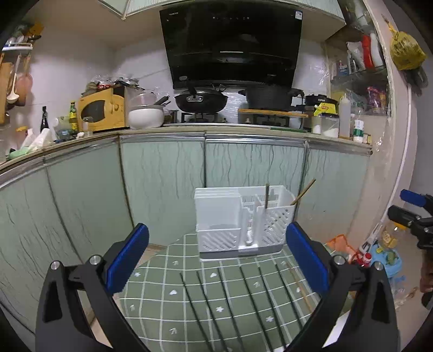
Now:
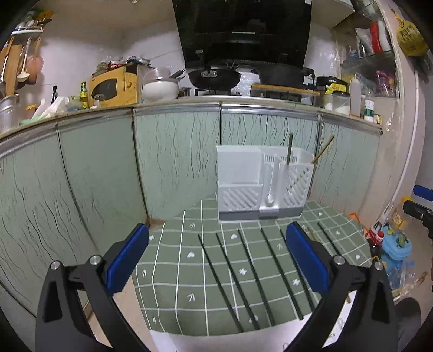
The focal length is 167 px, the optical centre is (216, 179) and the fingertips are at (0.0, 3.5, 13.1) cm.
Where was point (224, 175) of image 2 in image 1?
[203, 219]
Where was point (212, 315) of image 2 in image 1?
[191, 346]
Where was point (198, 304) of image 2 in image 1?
[179, 337]
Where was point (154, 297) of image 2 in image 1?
[141, 329]
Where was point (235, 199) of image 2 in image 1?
[214, 241]
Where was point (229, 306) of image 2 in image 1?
[206, 340]
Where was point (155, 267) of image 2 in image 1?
[141, 302]
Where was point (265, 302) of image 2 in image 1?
[238, 337]
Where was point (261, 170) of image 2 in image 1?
[239, 215]
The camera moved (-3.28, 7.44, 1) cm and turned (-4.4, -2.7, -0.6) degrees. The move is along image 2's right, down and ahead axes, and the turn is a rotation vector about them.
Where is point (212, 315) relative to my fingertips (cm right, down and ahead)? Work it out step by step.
In image 1: (191, 346)
Lens distortion: too large to triangulate
Depth ~ 19.6 cm
Right of the camera ~ -0.6 cm
Down from the camera ~ 21.3 cm
Offset = (right, down, depth) - fingertips = (-0.6, 21.3, 19.6) - (0.0, 3.5, 13.1) = (-0.6, 17.8, 6.5) cm
Would closing now pinch that exact spot? no
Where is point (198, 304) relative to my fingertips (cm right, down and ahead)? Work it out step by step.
In image 1: (179, 337)
Lens distortion: too large to triangulate
Depth ~ 21.5 cm
Right of the camera ~ -2.9 cm
Down from the camera ~ 20.5 cm
Offset = (right, down, depth) - fingertips = (-2.9, 20.5, 21.5) - (0.0, 3.5, 13.1) = (-2.9, 17.0, 8.4) cm
Would closing now pinch that exact spot? no
